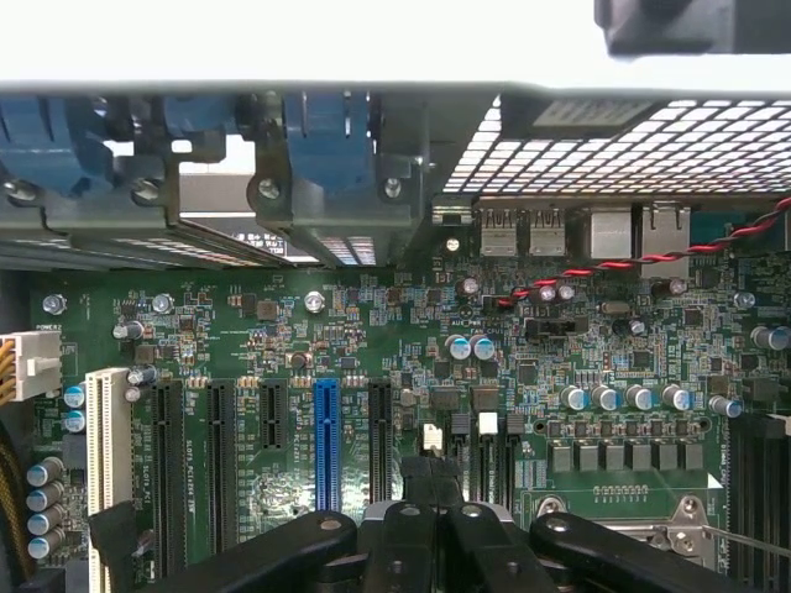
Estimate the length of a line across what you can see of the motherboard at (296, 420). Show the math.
Actual size ~ 28.2 cm
Edge pixels: (35, 431), (749, 401)
Size in pixels = sqrt((749 - 35)**2 + (431 - 401)**2) = 715 px
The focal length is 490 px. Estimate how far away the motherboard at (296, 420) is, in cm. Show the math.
Depth = focal length * actual size / size in pixels = 490 * 28.2 / 715 = 19.3 cm
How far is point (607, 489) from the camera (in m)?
0.19
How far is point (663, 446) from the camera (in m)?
0.19
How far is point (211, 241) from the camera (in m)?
0.11
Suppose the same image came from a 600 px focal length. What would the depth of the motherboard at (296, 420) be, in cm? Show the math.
Depth = focal length * actual size / size in pixels = 600 * 28.2 / 715 = 23.7 cm
